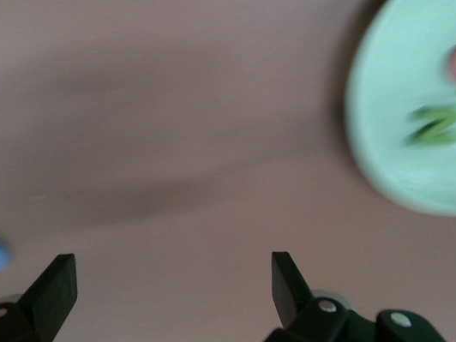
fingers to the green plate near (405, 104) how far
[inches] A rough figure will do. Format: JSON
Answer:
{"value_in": 8}
